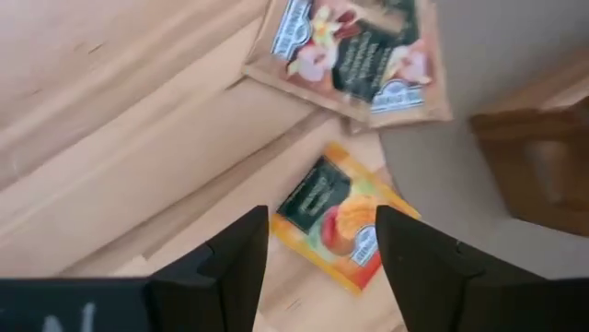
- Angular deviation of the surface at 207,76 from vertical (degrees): 90°
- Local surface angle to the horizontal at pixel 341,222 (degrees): 2°
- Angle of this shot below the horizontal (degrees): 80°
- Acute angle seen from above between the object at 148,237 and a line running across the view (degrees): 32°
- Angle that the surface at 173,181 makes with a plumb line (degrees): 90°
